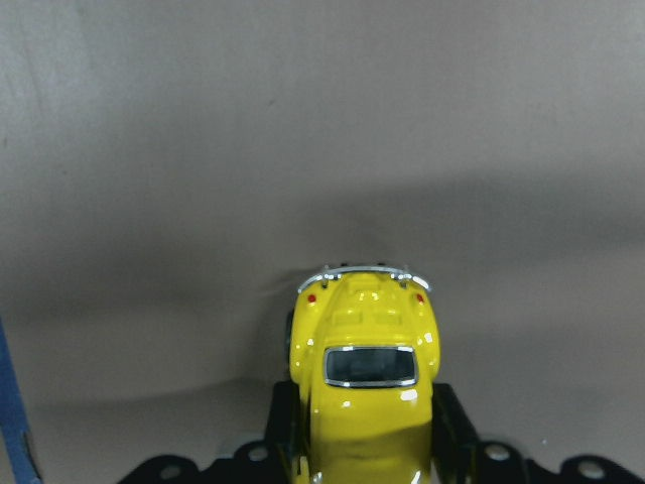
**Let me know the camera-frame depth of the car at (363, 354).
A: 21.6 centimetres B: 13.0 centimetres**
B

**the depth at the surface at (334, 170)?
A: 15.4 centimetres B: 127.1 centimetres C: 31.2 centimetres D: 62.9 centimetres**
A

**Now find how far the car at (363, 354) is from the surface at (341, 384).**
1.0 centimetres

